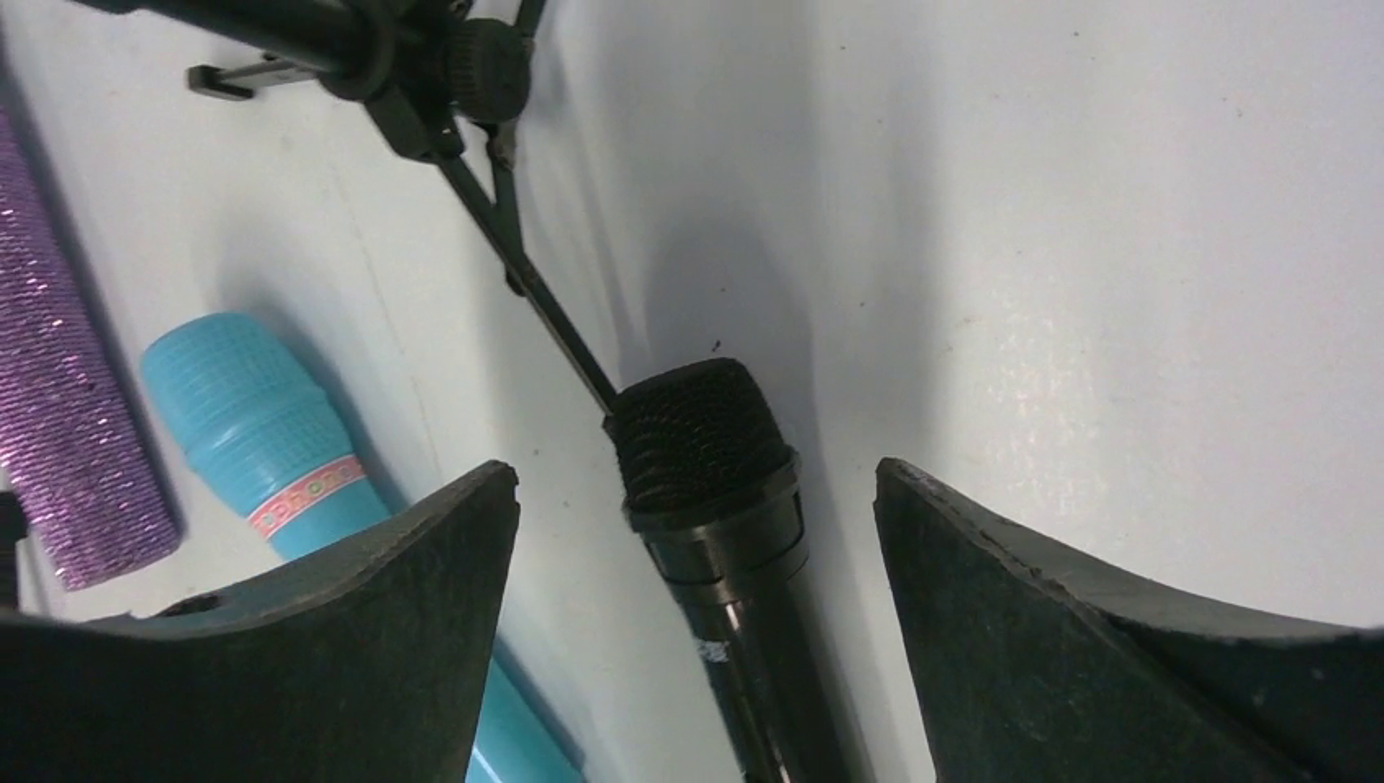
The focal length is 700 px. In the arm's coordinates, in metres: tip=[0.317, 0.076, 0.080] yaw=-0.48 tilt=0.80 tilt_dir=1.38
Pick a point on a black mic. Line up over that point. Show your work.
Black mic: pixel (709, 460)
Going straight down, the gripper lands at: (723, 452)
Offset right in the picture: about -0.003 m
Offset up in the picture: about -0.003 m
Picture right, in the arm's axes = (cos(yaw), sin(yaw)) = (cos(-0.48), sin(-0.48)) = (0.887, -0.462)
Picture up, in the arm's axes = (-sin(yaw), cos(yaw)) = (0.462, 0.887)
Move = offset right * picture right + offset up * picture up = -0.003 * (0.887, -0.462) + (-0.003) * (0.462, 0.887) = (-0.004, -0.001) m
New position = tip + move = (0.317, 0.076) + (-0.004, -0.001) = (0.313, 0.075) m
Distance to move = sqrt((-0.004)^2 + (-0.001)^2) = 0.004 m
Lined up before the move (within 0.02 m)? 0.004 < 0.02, so yes
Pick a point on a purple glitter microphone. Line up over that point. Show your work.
Purple glitter microphone: pixel (74, 457)
Going straight down, the gripper lands at: (723, 452)
Offset right in the picture: about -0.244 m
Offset up in the picture: about -0.020 m
Picture right, in the arm's axes = (cos(yaw), sin(yaw)) = (cos(-0.48), sin(-0.48)) = (0.887, -0.462)
Picture up, in the arm's axes = (-sin(yaw), cos(yaw)) = (0.462, 0.887)
Move = offset right * picture right + offset up * picture up = -0.244 * (0.887, -0.462) + (-0.020) * (0.462, 0.887) = (-0.226, 0.095) m
New position = tip + move = (0.317, 0.076) + (-0.226, 0.095) = (0.091, 0.171) m
Distance to move = sqrt((-0.226)^2 + 0.095^2) = 0.245 m
Lined up before the move (within 0.02 m)? 0.245 >= 0.02, so no
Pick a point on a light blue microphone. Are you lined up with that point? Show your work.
Light blue microphone: pixel (257, 428)
Going straight down, the gripper lands at: (723, 452)
Offset right in the picture: about -0.148 m
Offset up in the picture: about -0.003 m
Picture right, in the arm's axes = (cos(yaw), sin(yaw)) = (cos(-0.48), sin(-0.48)) = (0.887, -0.462)
Picture up, in the arm's axes = (-sin(yaw), cos(yaw)) = (0.462, 0.887)
Move = offset right * picture right + offset up * picture up = -0.148 * (0.887, -0.462) + (-0.003) * (0.462, 0.887) = (-0.133, 0.066) m
New position = tip + move = (0.317, 0.076) + (-0.133, 0.066) = (0.184, 0.142) m
Distance to move = sqrt((-0.133)^2 + 0.066^2) = 0.148 m
Lined up (within 0.02 m)? 0.148 >= 0.02, so no
